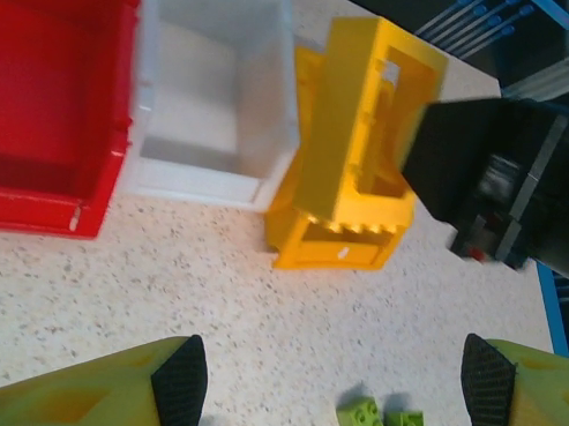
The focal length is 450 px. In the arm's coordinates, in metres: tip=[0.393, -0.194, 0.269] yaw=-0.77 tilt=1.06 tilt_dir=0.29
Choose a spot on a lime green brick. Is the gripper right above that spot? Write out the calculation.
Lime green brick: pixel (360, 424)
Spot straight below the gripper: (62, 371)
Gap right in the image: about 0.230 m
Gap up in the image: about -0.037 m
Image right, in the arm's axes = (cos(yaw), sin(yaw)) = (cos(-0.77), sin(-0.77)) = (0.718, -0.696)
Image up, in the arm's axes = (-sin(yaw), cos(yaw)) = (0.696, 0.718)
Move = gap right * image right + gap up * image up = 0.230 * (0.718, -0.696) + (-0.037) * (0.696, 0.718) = (0.139, -0.187) m
Target = tip + move = (0.393, -0.194) + (0.139, -0.187) = (0.532, -0.381) m
Distance to move = sqrt(0.139^2 + (-0.187)^2) = 0.233 m
Lined up (within 0.02 m)? 0.233 >= 0.02, so no
